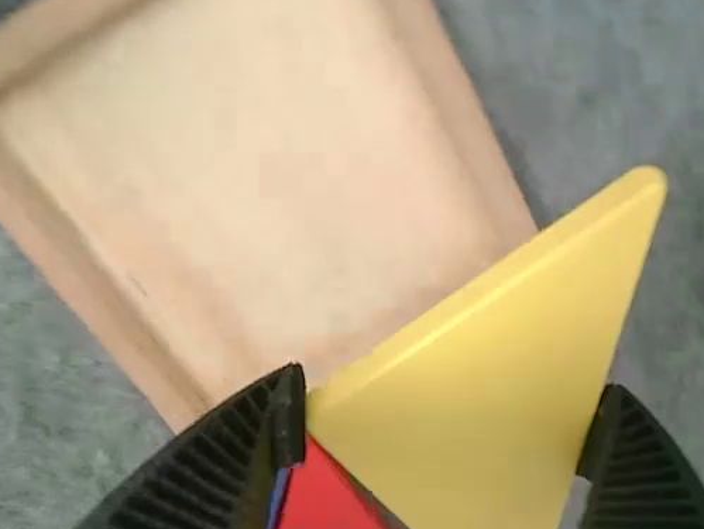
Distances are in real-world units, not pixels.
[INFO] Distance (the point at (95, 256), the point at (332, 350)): 2.9 inches
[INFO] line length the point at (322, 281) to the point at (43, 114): 3.4 inches
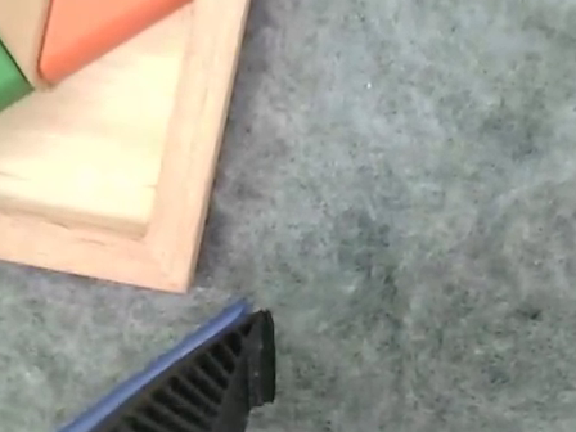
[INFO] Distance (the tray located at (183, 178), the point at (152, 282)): 0.9 inches
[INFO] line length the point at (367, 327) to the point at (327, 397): 0.7 inches
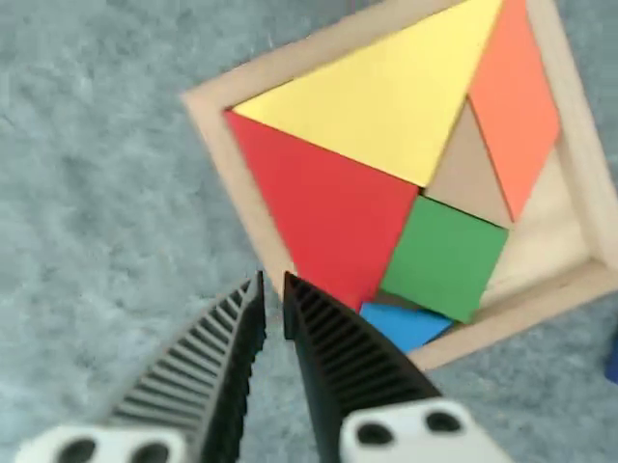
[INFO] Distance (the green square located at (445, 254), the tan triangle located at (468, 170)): 1.1 inches
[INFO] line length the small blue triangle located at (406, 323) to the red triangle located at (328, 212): 1.9 inches
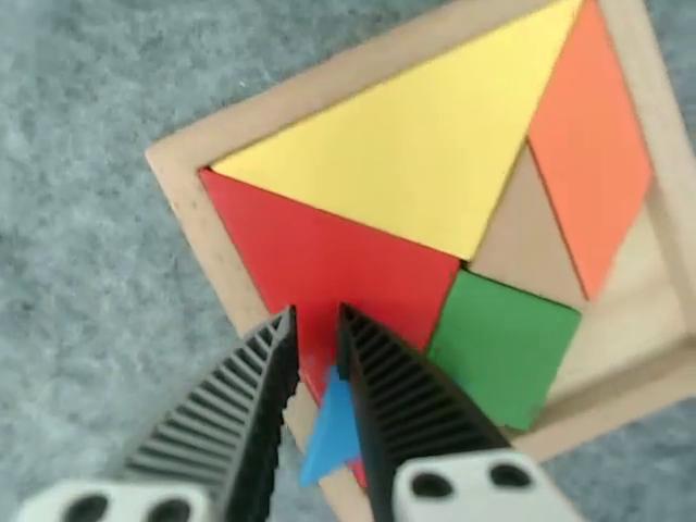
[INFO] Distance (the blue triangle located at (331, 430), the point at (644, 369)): 3.3 inches
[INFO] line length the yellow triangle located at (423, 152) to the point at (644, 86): 2.2 inches
